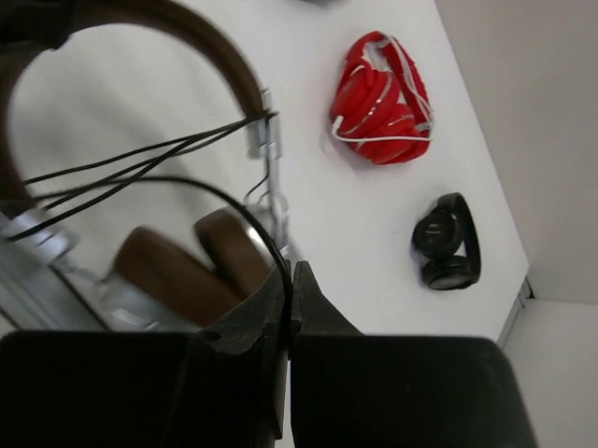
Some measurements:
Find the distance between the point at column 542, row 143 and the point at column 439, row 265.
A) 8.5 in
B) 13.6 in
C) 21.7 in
B)
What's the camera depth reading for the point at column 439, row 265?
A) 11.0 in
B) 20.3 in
B)
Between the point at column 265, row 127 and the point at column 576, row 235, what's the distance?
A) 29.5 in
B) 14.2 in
A)
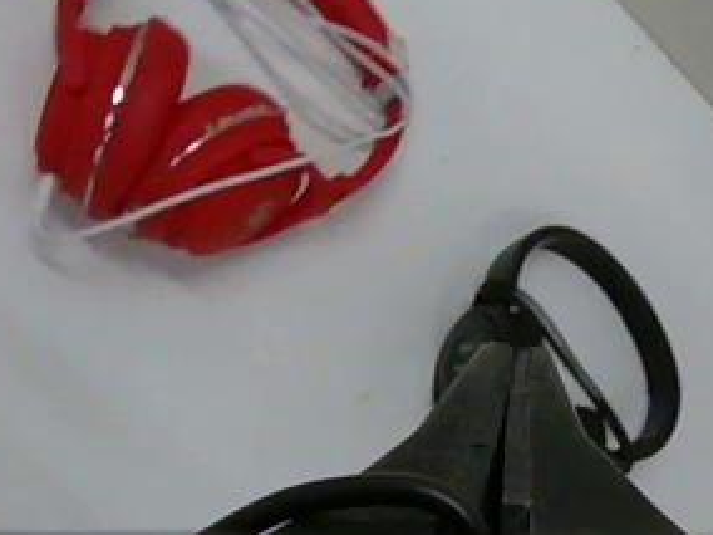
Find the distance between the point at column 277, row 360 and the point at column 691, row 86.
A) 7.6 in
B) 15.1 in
B)
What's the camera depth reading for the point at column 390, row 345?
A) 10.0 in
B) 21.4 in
B)
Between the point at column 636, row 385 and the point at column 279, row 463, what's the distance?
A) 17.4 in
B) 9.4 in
B)
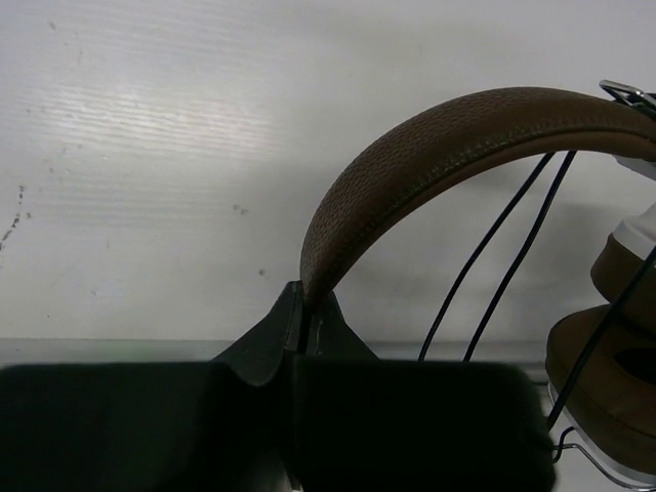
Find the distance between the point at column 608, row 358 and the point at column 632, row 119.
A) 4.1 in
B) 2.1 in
A)
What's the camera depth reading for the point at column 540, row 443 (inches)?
1.2 in
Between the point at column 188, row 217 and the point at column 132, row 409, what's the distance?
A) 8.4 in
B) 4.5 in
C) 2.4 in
A)
